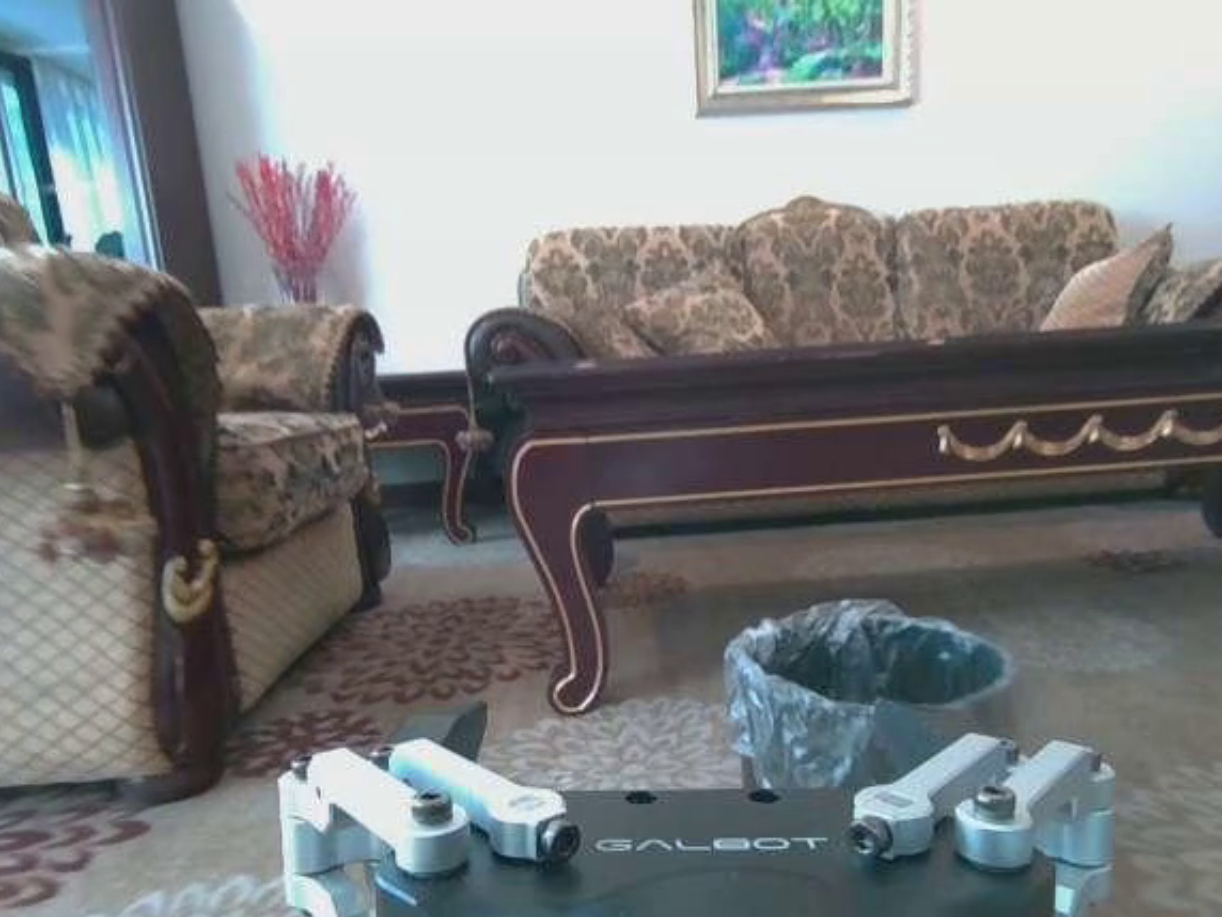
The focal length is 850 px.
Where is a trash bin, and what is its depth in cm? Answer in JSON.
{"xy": [829, 706], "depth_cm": 59.5}
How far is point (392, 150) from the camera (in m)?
3.018
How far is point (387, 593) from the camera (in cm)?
198.8
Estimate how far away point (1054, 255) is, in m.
2.834
